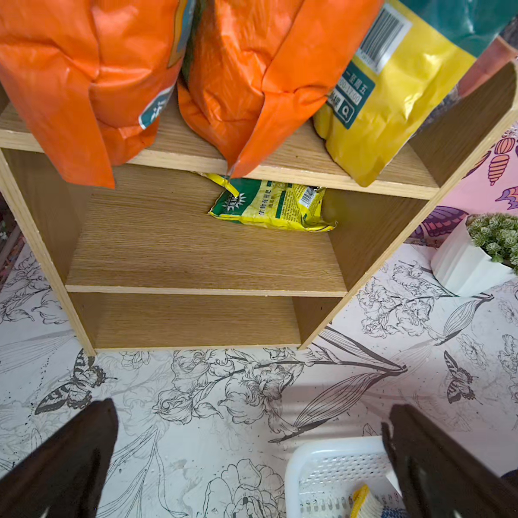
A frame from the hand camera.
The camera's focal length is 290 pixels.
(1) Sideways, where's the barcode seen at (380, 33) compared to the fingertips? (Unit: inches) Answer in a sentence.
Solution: Lining my fingers up with the barcode seen at (380, 33) takes a sideways move of 2.8 in right.
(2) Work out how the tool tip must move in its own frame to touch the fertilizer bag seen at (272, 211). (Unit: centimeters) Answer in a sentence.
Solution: Using the gripper's own axes, the move from the fingertips to the fertilizer bag seen at (272, 211) is 2.2 cm right, 2.5 cm down and 26.6 cm forward.
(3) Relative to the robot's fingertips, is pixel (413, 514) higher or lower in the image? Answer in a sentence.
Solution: In the image, pixel (413, 514) appears lower than the robot's fingertips.
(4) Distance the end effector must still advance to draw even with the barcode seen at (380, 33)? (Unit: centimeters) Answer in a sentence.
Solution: The forward distance from the fingertips along the approach axis to the barcode seen at (380, 33) is 13.5 cm.
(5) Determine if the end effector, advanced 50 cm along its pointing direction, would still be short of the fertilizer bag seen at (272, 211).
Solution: No
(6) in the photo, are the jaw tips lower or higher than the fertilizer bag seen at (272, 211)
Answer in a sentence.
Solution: The jaw tips are lower in the photo.
